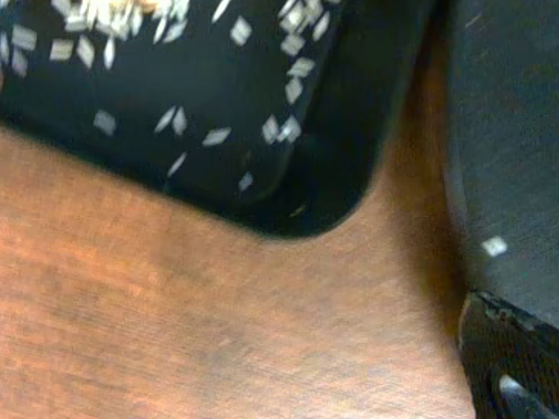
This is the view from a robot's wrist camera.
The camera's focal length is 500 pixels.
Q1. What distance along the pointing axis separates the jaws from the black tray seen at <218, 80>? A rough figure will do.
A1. ~0.08 m.

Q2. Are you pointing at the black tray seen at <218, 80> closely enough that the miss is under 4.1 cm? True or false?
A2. True.

